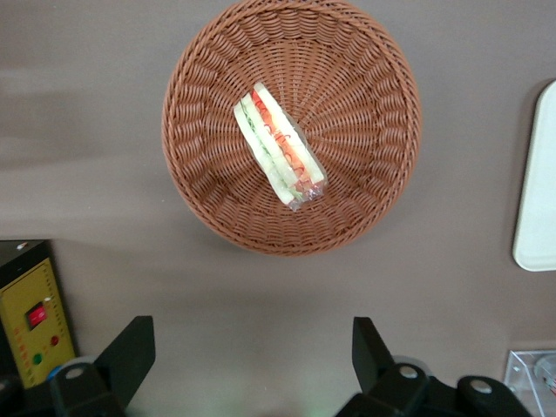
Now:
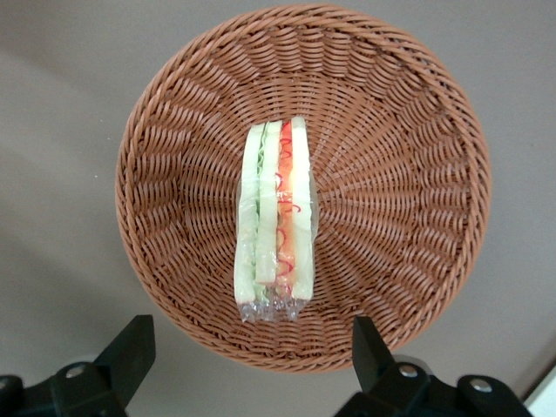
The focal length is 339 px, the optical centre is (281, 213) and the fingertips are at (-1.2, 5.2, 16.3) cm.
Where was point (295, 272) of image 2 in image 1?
[306, 169]
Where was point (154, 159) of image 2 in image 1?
[191, 165]
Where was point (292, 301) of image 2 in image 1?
[314, 186]
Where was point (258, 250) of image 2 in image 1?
[280, 171]
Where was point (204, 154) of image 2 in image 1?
[216, 144]
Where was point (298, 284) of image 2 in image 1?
[312, 174]
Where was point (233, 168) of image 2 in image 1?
[239, 141]
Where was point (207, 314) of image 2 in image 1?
[280, 237]
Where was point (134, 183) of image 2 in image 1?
[189, 185]
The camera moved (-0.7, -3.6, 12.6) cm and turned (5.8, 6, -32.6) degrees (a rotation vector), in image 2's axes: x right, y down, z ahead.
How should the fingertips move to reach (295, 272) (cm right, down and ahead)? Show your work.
Same point in image 1: (306, 169)
Lens distortion: small
Without the rotation = (306, 169) rotated by (-5.8, -6, 32.6) degrees = (282, 212)
Shift in y = 212 - 272 = -60 px
Pixels from centre = 212 - 213 = -1 px
Depth = (focal length × move down - pixels from centre × move ahead) / shift = (339 × (-3.6) - (-1) × 12.6) / (-60) = (-1220.4 - (-12.6)) / (-60) = -1207.8 / (-60) = 20.1 cm
Right of the camera = (x - centre x) × depth / focal length = (295 - 281) × 20.1 / 339 = 0.8 cm
Down from the camera = (y - centre y) × depth / focal length = (272 - 213) × 20.1 / 339 = 3.5 cm
From the fingertips = (right, down, depth) - fingertips = (0.8, 3.5, 20.1) - (-1.2, 5.2, 16.3) = (2.0, -1.7, 3.8) cm
Between the fingers? no
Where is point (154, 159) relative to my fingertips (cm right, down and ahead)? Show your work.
Same point in image 1: (191, 165)
Lens distortion: small
Without the rotation = (191, 165) rotated by (-5.8, -6, 32.6) degrees = (187, 146)
Shift in x = 187 - 154 = 33 px
Pixels from centre = 187 - 281 = -94 px
Depth = (focal length × move right - pixels from centre × move ahead) / shift = (339 × (-0.7) - (-94) × 12.6) / 33 = (-237.3 - (-1184.4)) / 33 = 947.1 / 33 = 28.7 cm
Right of the camera = (x - centre x) × depth / focal length = (154 - 281) × 28.7 / 339 = -10.8 cm
Down from the camera = (y - centre y) × depth / focal length = (159 - 213) × 28.7 / 339 = -4.6 cm
From the fingertips = (right, down, depth) - fingertips = (-10.8, -4.6, 28.7) - (-1.2, 5.2, 16.3) = (-9.6, -9.8, 12.4) cm
Between the fingers? no
